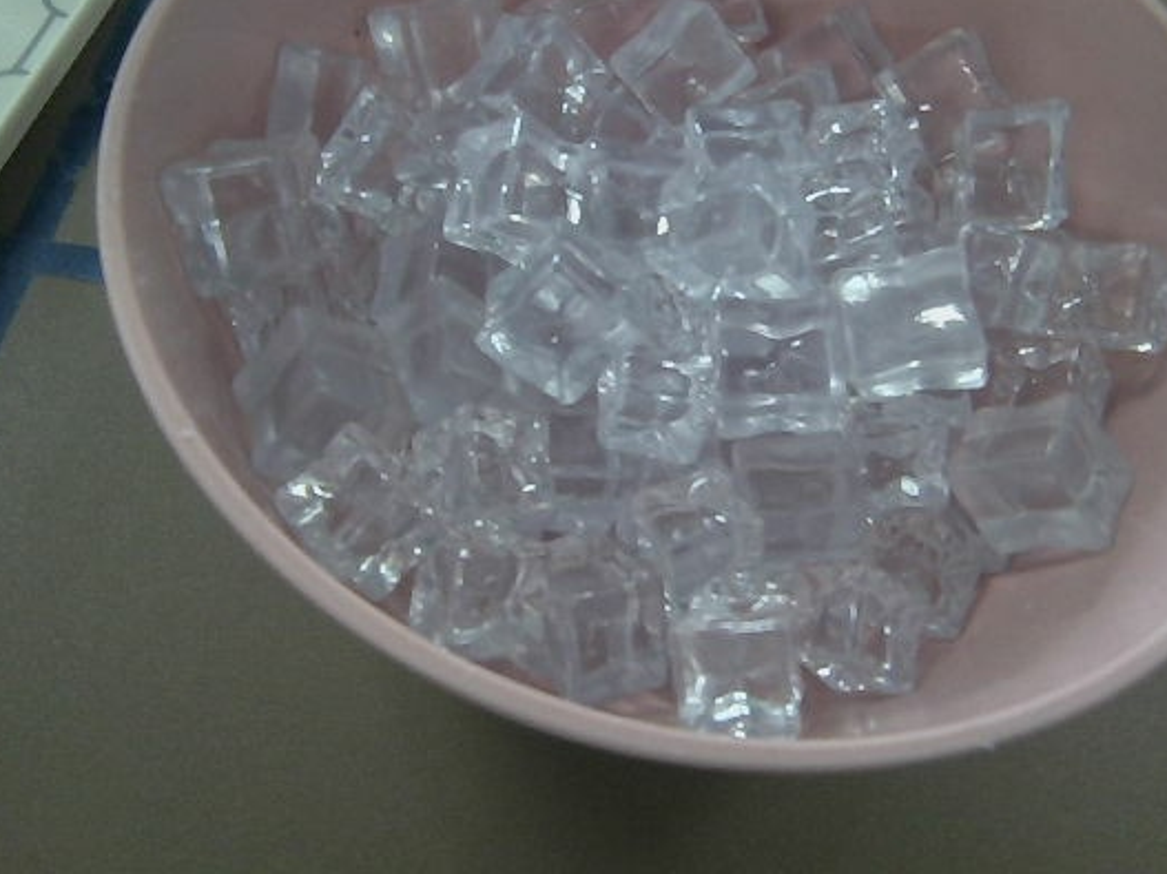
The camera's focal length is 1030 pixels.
Edge to edge, the ice near (x=1044, y=481) spans 3.2 cm.
From the lens, the ice near (x=1044, y=481) is about 18.7 cm away.
